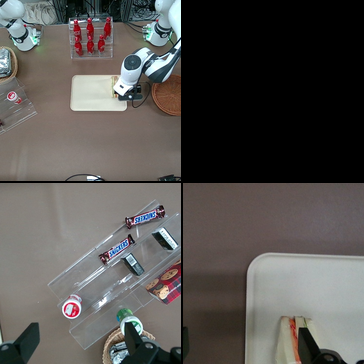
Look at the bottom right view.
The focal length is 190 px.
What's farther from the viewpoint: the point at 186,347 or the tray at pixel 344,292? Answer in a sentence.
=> When the point at 186,347 and the tray at pixel 344,292 are compared by camera distance, the farther is the tray at pixel 344,292.
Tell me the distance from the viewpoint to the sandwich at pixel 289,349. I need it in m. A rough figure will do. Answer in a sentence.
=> Looking through the camera, the sandwich at pixel 289,349 is about 0.26 m away.
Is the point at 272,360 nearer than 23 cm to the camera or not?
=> no
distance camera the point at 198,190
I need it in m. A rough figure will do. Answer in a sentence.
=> The camera sees the point at 198,190 at a depth of 0.27 m.
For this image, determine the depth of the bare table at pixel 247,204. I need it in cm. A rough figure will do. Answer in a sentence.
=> The range from the camera to the bare table at pixel 247,204 is 27 cm.
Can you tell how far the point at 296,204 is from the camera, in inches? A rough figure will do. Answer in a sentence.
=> The camera is separated from the point at 296,204 by 11 in.
